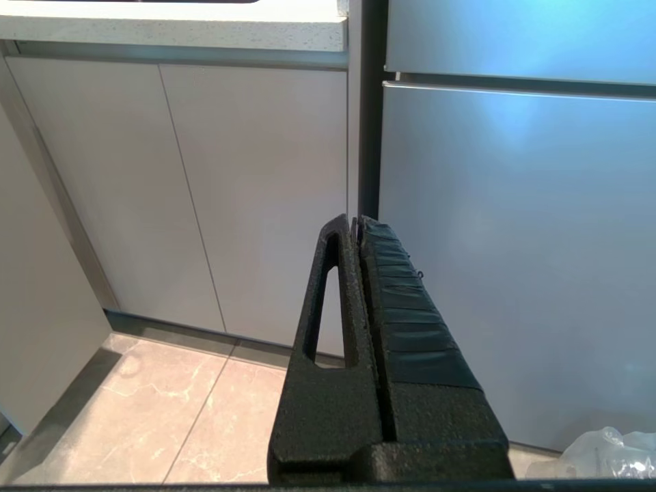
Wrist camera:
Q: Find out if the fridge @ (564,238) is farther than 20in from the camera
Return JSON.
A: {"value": true}
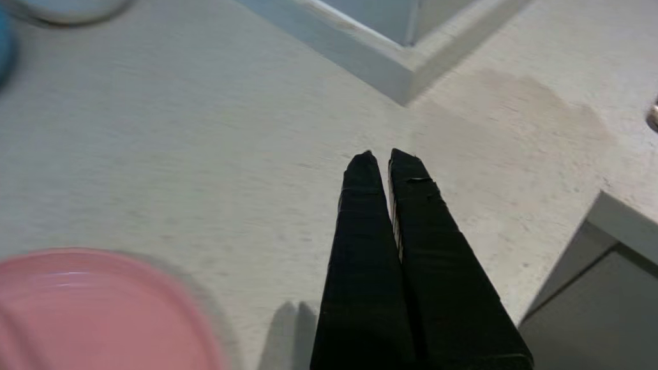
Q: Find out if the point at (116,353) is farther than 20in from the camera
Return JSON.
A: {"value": false}
